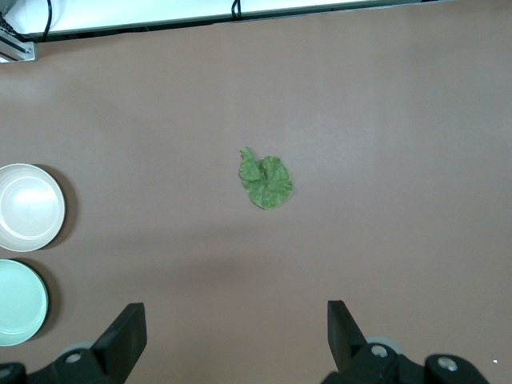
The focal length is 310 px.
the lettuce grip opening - 0.101 metres
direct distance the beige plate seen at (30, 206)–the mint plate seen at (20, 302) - 0.222 metres
